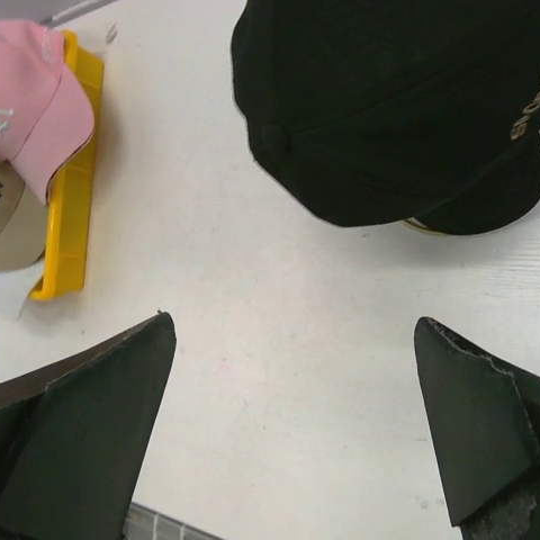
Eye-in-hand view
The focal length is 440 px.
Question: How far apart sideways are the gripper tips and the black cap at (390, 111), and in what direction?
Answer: right: 1.6 in

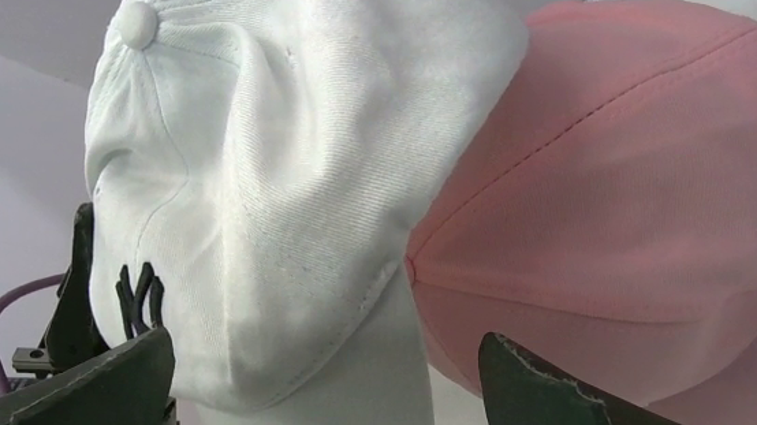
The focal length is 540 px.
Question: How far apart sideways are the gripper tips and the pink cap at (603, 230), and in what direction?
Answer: right: 3.5 in

